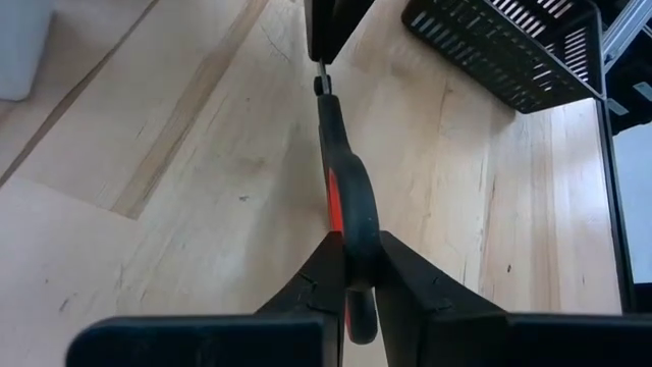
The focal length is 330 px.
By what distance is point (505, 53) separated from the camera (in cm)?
21.9

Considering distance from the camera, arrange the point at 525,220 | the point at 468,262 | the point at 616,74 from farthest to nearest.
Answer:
the point at 616,74
the point at 525,220
the point at 468,262

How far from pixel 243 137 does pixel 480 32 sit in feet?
0.548

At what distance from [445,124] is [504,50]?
6.2 cm

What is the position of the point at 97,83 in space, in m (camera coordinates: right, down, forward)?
(-0.097, -0.043, 0.137)

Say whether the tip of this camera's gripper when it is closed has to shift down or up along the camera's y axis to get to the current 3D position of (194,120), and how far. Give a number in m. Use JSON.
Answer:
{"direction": "up", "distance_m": 0.049}

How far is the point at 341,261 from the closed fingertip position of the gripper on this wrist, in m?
0.029

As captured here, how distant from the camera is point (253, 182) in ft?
0.502

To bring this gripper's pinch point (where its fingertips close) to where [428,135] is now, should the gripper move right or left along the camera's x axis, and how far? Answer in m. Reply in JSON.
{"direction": "right", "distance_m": 0.054}

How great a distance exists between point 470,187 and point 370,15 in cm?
13.4

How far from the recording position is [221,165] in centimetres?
14.9

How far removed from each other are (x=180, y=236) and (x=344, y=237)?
7.6cm

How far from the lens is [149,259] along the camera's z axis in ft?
0.412

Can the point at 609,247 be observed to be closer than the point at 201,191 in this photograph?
No

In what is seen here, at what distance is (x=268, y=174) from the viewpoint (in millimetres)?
157

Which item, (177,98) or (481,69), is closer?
(177,98)

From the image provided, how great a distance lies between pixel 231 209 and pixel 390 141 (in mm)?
103

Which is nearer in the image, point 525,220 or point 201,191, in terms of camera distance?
point 201,191

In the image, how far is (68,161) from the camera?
12.4cm

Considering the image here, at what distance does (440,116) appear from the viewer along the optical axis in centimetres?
22.5

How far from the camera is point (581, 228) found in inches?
9.98

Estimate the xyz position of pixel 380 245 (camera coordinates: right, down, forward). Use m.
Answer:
(0.015, 0.016, 0.093)

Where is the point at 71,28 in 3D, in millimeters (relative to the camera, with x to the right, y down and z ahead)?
(-110, -68, 139)

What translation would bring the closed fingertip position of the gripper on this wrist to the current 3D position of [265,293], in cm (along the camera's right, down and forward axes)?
(-3.7, 2.6, 3.1)

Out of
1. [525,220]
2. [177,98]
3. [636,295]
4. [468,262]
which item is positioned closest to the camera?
[177,98]

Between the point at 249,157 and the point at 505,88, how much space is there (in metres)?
0.201

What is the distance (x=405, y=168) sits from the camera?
196 millimetres
